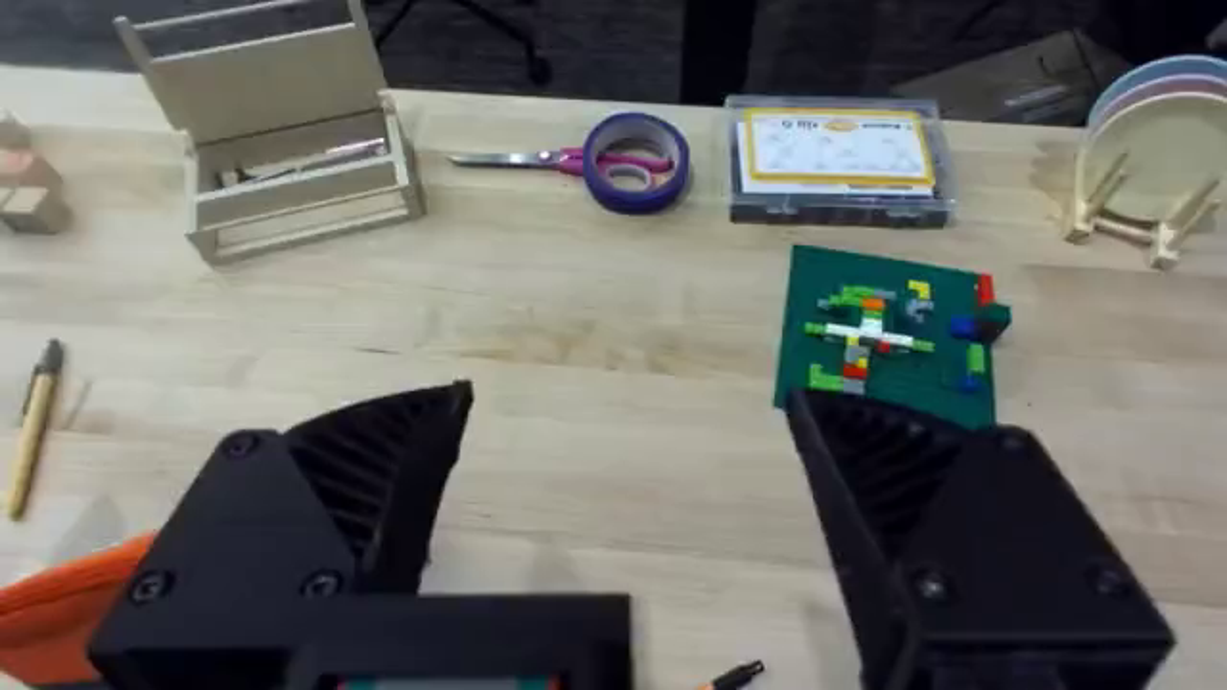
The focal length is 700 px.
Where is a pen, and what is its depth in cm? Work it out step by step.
Pixel: (35, 413)
Edge pixels: (9, 519), (54, 340)
Apparent size = √((54 - 9)² + (519 - 340)²) = 185 px
Real size ≈ 14.4 cm
Depth = focal length × real size / apparent size = 700 × 14.4 / 185 = 54.5 cm
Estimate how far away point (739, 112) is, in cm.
65.0
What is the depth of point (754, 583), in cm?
45.5
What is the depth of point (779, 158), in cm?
61.7
